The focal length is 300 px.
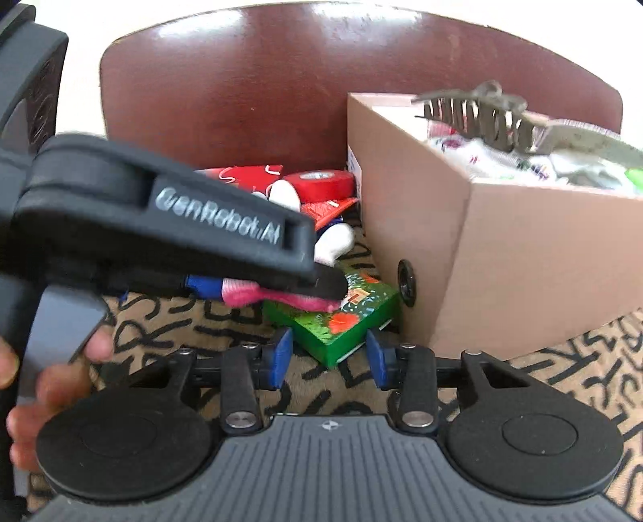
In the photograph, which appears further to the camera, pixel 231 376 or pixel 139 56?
pixel 139 56

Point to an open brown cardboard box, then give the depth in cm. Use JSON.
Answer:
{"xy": [523, 261], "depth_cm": 11.0}

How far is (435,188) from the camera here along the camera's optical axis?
0.116 m

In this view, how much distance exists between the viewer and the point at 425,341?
140mm

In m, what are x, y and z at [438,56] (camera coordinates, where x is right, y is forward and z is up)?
(0.136, 0.294, 0.258)

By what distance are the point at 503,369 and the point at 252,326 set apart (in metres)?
0.146

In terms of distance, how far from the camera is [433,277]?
0.424ft

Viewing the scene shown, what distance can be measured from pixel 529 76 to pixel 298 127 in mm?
348

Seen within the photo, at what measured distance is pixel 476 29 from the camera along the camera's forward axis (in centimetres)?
27.0

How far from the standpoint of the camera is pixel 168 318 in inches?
7.23

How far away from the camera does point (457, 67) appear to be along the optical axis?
30.2cm

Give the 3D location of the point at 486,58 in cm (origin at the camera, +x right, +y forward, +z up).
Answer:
(21.0, 29.2, 27.3)

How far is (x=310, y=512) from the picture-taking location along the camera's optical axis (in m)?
0.034

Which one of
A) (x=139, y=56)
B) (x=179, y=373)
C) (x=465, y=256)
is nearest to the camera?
(x=179, y=373)

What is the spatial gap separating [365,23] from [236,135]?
0.211m

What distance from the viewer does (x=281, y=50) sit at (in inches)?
11.16

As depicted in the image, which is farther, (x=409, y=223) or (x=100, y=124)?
(x=100, y=124)

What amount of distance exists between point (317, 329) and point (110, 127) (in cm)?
39.5
